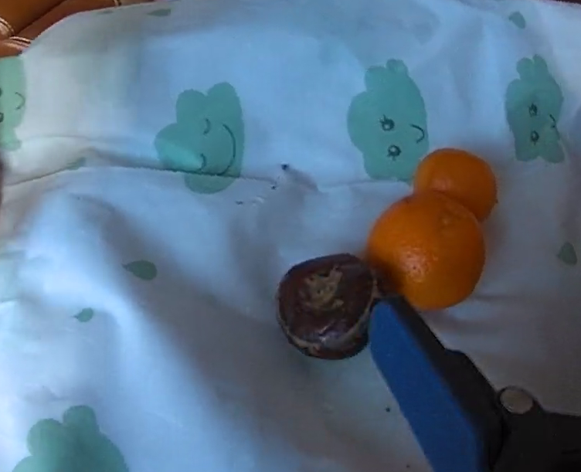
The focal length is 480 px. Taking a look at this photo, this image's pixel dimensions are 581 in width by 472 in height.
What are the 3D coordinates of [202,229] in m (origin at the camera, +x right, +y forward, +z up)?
(-0.037, 0.197, 0.003)

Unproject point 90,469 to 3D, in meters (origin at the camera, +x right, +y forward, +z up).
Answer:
(-0.058, 0.128, -0.077)

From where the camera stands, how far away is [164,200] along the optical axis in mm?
203

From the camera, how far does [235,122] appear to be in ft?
0.747

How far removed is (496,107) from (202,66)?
0.531 feet

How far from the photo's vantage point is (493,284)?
19.1 centimetres

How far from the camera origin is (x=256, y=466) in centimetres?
13.5

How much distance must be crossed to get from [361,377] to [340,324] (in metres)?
0.028

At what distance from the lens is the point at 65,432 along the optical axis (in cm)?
13.4

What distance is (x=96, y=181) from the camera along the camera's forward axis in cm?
20.5

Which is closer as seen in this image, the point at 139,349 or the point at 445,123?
the point at 139,349

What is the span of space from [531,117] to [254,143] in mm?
161

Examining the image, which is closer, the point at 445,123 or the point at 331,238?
the point at 331,238

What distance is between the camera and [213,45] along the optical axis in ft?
0.730

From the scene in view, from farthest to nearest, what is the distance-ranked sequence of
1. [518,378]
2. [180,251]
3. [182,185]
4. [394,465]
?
1. [182,185]
2. [180,251]
3. [518,378]
4. [394,465]

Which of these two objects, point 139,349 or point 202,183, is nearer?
point 139,349

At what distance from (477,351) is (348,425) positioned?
0.059 m

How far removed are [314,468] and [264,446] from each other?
0.017 meters

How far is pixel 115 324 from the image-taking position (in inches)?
6.36

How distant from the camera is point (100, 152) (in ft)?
0.719

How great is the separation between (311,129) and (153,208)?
3.53 inches

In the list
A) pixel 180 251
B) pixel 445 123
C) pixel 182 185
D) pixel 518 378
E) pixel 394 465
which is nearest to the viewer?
pixel 394 465

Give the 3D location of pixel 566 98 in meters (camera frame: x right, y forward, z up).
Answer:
(0.171, 0.241, 0.072)
